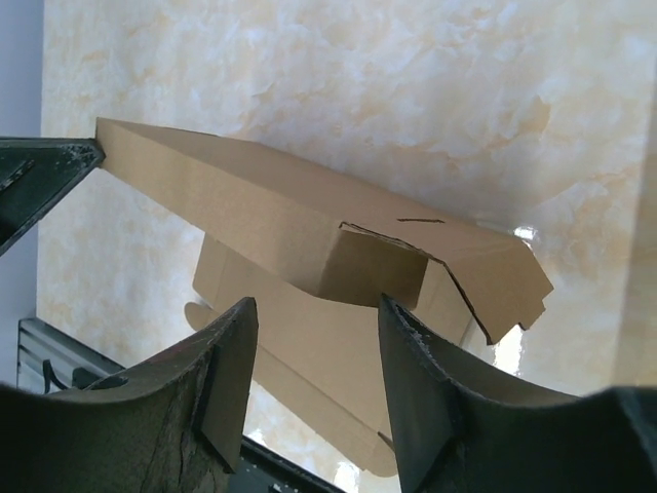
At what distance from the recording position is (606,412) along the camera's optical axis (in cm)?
3.6

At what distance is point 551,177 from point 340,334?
0.17 metres

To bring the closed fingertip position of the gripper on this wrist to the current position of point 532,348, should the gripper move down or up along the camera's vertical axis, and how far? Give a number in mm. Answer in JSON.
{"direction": "down", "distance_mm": 37}

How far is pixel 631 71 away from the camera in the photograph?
0.20 metres

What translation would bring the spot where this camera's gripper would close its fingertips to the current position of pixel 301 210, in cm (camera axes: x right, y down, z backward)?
(-0.7, -3.5, -0.5)

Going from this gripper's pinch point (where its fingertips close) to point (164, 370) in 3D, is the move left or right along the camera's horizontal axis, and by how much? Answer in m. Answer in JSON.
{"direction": "left", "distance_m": 0.029}

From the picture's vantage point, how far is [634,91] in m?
0.20

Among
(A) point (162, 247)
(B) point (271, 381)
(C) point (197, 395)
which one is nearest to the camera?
(C) point (197, 395)

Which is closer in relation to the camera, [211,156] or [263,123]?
[211,156]

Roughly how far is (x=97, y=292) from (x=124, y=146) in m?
0.36

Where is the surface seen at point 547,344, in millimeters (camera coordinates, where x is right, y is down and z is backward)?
(124, 54, -226)

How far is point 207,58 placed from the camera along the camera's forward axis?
38.3cm

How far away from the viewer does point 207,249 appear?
0.39m

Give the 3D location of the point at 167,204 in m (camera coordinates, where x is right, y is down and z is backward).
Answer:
(-0.082, -0.023, -0.204)

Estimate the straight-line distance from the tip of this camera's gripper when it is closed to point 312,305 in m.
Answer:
0.17

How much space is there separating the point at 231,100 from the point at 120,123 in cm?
14.2

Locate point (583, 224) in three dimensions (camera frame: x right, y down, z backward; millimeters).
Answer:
(138, -14, -215)

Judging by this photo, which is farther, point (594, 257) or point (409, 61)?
point (409, 61)

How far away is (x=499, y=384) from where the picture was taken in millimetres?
73

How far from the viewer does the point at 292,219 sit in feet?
0.51

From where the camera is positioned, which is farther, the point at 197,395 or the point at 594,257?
the point at 594,257

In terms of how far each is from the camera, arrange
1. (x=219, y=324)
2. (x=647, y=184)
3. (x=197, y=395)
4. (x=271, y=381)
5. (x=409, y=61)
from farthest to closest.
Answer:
(x=271, y=381), (x=409, y=61), (x=647, y=184), (x=219, y=324), (x=197, y=395)

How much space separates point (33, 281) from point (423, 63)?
0.71 m

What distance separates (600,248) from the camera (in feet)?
0.69

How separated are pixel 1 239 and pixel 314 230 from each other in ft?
0.66

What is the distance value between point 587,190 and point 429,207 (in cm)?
8.6

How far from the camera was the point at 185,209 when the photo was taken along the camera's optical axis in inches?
7.72
